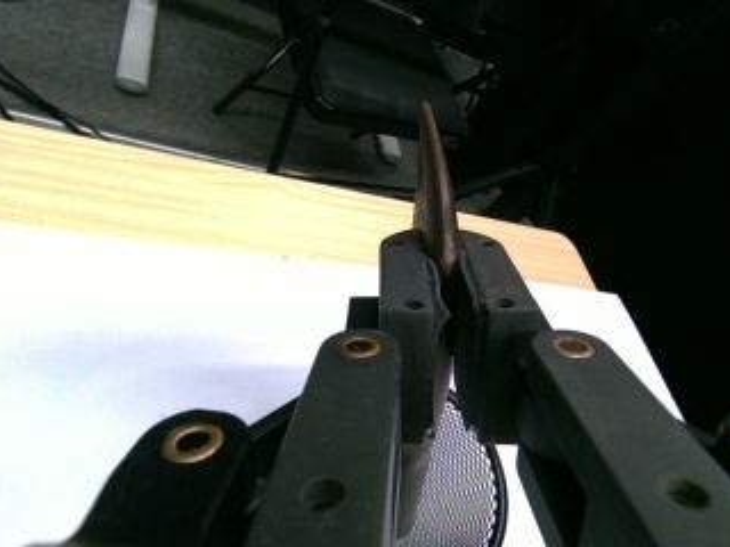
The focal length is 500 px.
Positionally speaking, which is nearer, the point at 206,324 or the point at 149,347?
the point at 149,347

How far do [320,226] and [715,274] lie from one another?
1069 mm

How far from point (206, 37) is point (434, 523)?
1627mm

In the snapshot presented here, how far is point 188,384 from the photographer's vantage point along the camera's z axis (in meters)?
0.277

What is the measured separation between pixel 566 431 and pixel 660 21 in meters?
1.387

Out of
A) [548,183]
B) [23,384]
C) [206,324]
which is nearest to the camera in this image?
[23,384]

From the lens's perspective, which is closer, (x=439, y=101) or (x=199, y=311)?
(x=199, y=311)

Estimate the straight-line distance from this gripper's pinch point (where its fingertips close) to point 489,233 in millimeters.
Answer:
430

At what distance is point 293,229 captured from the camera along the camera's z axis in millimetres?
401

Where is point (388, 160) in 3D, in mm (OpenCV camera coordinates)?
(76, -349, 1532)

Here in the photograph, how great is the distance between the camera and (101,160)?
0.355 metres

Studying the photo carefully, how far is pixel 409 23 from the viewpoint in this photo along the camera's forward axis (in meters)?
1.186

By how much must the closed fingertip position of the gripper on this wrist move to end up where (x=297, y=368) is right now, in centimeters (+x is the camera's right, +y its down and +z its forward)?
(-6.0, 5.7, 20.1)

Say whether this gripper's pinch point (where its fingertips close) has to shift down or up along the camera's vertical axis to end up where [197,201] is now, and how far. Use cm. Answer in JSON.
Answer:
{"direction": "up", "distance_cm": 5.5}

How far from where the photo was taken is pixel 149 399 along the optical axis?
26.4 centimetres

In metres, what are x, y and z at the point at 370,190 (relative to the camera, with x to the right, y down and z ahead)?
(0.019, -0.239, 1.426)

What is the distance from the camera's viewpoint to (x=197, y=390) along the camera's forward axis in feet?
0.910

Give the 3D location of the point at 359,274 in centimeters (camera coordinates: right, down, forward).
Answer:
(-0.4, 0.1, 37.9)

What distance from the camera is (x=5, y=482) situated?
22.1cm

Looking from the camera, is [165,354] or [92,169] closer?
[165,354]

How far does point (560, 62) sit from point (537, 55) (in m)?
0.269

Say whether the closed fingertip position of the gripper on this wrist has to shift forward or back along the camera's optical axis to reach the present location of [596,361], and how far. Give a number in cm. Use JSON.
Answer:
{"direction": "back", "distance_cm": 4.1}

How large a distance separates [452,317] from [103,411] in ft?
0.714

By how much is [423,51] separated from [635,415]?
1205 millimetres

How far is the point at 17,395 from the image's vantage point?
240mm

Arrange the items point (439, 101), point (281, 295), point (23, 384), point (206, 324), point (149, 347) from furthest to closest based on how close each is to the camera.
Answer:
point (439, 101) > point (281, 295) > point (206, 324) > point (149, 347) > point (23, 384)

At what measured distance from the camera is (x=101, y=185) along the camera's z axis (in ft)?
1.128
